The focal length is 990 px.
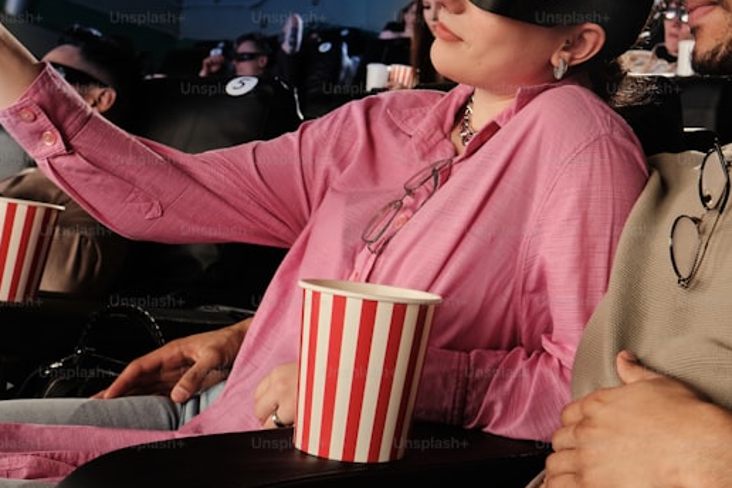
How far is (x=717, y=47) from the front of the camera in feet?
3.44

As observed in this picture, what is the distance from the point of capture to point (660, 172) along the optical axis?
1.15 metres

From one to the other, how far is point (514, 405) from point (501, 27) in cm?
49

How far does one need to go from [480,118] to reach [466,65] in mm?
87

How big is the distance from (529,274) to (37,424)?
634 mm

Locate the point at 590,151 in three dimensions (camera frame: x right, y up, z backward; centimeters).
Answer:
(26, 11, -114)

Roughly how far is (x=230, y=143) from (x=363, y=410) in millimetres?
1561

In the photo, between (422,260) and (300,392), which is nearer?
(300,392)

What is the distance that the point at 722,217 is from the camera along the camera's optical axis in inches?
38.7

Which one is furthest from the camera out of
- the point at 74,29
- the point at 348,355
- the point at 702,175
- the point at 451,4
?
the point at 74,29

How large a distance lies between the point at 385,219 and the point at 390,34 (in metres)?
4.58

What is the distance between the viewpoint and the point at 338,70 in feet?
17.3

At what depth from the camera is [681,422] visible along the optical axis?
82 cm

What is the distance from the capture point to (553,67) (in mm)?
1323

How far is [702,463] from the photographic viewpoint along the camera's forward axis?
0.79 meters

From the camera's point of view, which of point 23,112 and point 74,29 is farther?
point 74,29

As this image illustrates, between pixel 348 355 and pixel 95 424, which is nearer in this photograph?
pixel 348 355

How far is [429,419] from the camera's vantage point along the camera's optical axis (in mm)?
1089

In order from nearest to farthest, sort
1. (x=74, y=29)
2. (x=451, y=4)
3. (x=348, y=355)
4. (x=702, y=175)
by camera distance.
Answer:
(x=348, y=355) < (x=702, y=175) < (x=451, y=4) < (x=74, y=29)

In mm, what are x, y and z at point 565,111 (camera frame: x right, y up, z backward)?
(242, 161, -1177)

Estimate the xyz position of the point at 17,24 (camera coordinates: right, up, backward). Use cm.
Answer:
(-346, 221, -1038)

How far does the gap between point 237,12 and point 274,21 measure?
757mm

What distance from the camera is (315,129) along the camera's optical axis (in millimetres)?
1496
